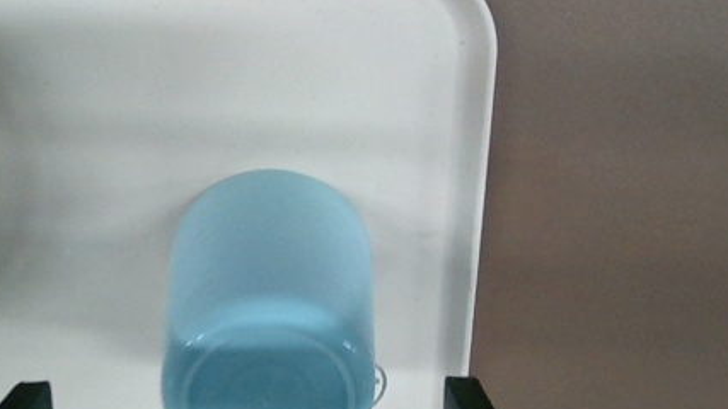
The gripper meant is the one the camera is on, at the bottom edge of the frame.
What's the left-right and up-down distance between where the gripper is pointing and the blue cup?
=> Right by 4 mm, up by 18 mm.
